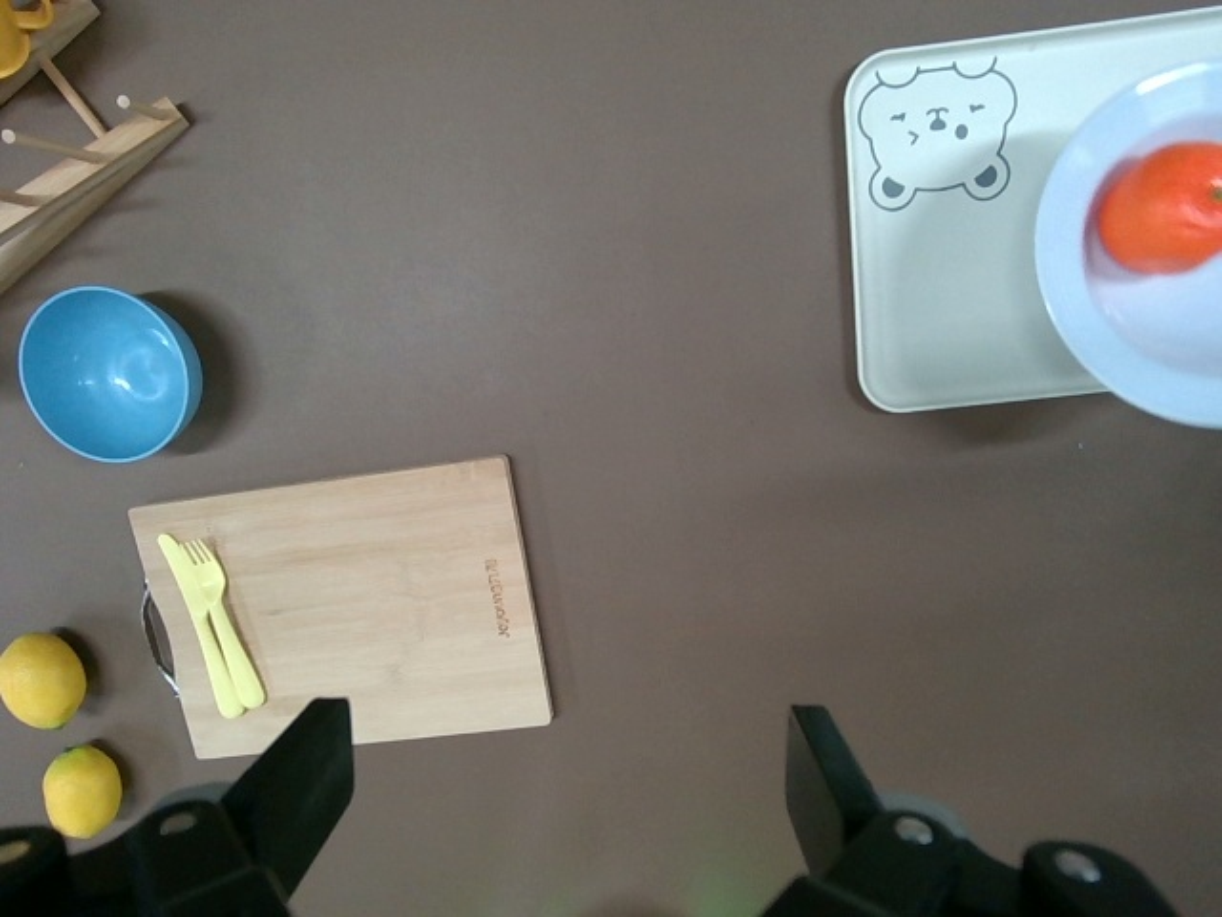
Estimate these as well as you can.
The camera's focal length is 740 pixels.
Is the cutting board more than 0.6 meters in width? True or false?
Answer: False
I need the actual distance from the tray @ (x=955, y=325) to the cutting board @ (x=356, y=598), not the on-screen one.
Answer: 0.537 meters
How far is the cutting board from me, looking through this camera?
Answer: 0.628 meters
